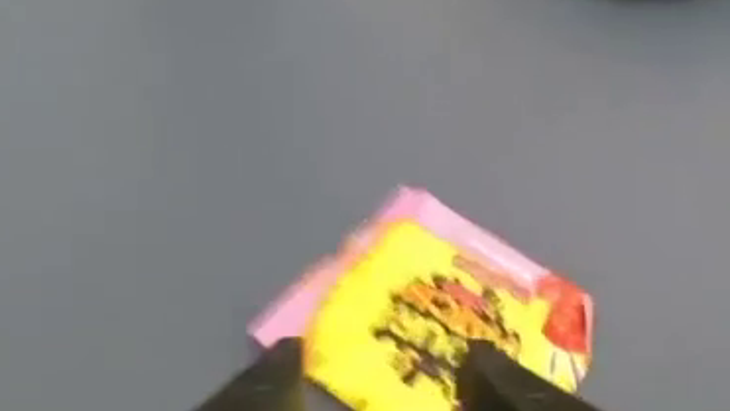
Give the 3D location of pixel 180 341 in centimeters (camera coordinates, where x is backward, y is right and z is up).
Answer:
(-17.4, -5.2, -3.8)

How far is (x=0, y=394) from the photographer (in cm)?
15.7

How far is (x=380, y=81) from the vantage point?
25.9 cm

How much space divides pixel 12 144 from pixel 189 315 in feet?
0.312

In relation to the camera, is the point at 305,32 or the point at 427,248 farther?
the point at 305,32

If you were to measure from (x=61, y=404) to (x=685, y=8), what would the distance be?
1.054 ft

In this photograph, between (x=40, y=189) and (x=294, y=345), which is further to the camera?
(x=40, y=189)

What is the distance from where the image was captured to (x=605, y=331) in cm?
19.4

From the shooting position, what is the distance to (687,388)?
185mm

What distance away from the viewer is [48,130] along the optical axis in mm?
220

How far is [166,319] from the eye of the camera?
0.178 meters

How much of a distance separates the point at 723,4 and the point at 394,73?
183 millimetres

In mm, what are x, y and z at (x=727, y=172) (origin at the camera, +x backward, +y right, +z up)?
(-249, 137, 12)

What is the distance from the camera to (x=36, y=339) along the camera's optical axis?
16.8 centimetres

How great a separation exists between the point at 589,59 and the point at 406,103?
91 mm

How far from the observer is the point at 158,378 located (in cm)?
16.6

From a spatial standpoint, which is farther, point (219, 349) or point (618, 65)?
point (618, 65)

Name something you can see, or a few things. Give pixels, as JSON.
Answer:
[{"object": "yellow packet", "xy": [453, 339]}]
